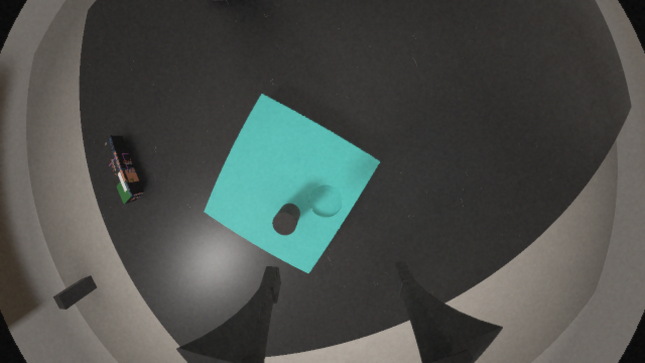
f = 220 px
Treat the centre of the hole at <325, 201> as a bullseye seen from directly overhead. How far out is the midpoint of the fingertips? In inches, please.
1 inch
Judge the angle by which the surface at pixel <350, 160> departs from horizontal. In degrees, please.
0 degrees
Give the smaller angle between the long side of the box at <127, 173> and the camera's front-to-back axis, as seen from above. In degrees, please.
33 degrees
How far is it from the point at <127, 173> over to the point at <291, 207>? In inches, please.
9 inches
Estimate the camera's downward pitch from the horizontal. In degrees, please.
82 degrees
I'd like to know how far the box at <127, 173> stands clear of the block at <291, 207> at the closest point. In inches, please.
5 inches
